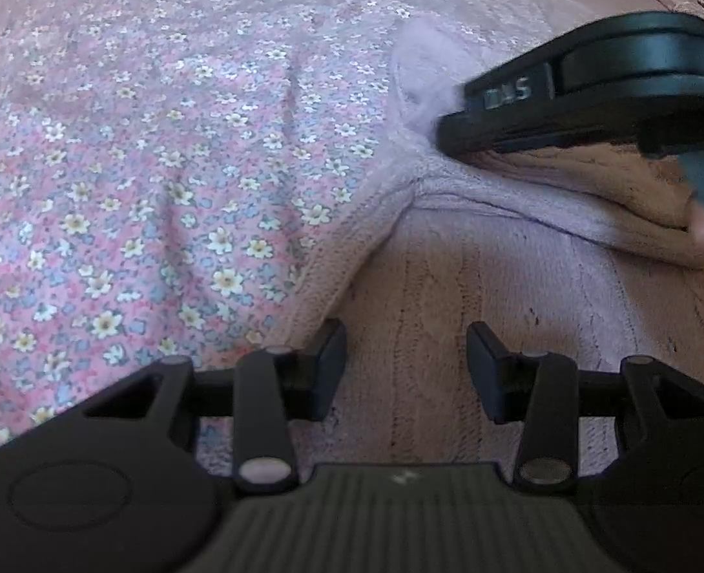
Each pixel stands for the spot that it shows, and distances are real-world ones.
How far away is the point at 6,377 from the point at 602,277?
0.795ft

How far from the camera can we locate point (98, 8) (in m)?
0.297

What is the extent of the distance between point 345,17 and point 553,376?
344 millimetres

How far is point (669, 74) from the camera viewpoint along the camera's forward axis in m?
0.099

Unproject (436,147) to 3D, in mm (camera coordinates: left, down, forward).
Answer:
(-41, -67, 226)

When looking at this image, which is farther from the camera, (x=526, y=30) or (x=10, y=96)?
(x=526, y=30)

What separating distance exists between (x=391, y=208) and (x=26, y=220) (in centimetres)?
15.7

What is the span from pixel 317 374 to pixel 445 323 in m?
0.079

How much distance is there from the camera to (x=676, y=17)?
3.70 inches

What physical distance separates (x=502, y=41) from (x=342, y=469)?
417 millimetres

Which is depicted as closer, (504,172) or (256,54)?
(504,172)

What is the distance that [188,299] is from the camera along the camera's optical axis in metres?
0.161

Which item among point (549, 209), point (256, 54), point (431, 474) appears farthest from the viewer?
point (256, 54)

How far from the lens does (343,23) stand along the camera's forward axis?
0.333 meters

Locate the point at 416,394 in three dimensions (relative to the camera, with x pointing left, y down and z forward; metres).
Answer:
(-0.021, 0.036, 0.156)

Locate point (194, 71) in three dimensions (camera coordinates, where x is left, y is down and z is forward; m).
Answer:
(0.097, -0.124, 0.257)

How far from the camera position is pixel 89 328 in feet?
0.480

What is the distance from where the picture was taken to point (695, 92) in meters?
0.097

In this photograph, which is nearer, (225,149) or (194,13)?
(225,149)

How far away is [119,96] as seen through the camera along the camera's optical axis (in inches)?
9.06

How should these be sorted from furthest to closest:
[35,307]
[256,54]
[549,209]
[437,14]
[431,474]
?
1. [437,14]
2. [256,54]
3. [549,209]
4. [35,307]
5. [431,474]

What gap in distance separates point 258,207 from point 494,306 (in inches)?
4.05

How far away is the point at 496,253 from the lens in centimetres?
20.0
